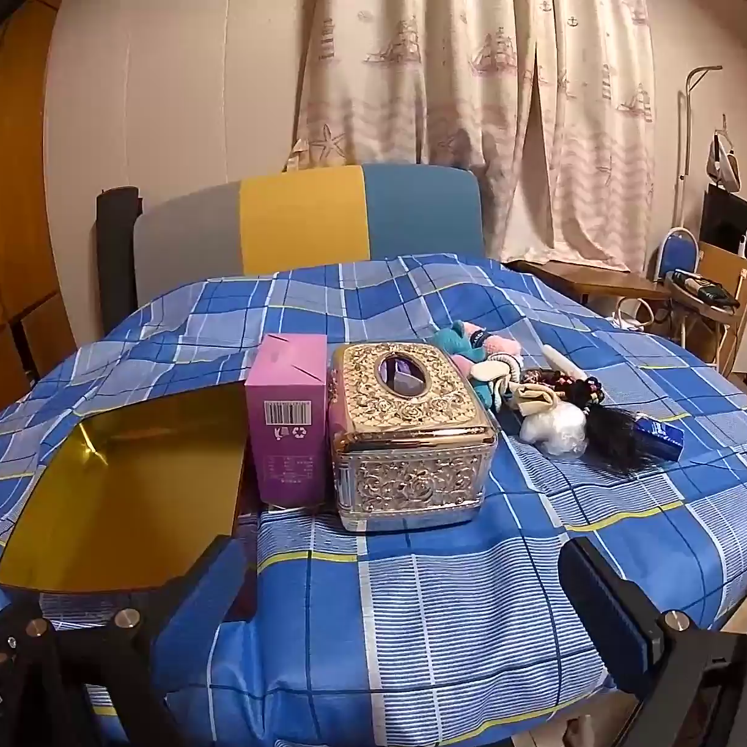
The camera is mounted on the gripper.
Prompt: The arm must reach the pink yarn skein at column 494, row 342, starting from the blue tissue pack; which direction across the image is that, left or right?
Response: left

Prompt: If the photo were rotated 90 degrees counterclockwise, would the pink yarn skein appear above or below the blue tissue pack?
Response: below

Prompt: Suppose the blue tissue pack were placed in the pink yarn skein's spot. Would it appear larger in the camera image than it does now?
Response: no

Prompt: Does the blue tissue pack fail to be farther from the camera than the pink yarn skein?
Response: yes

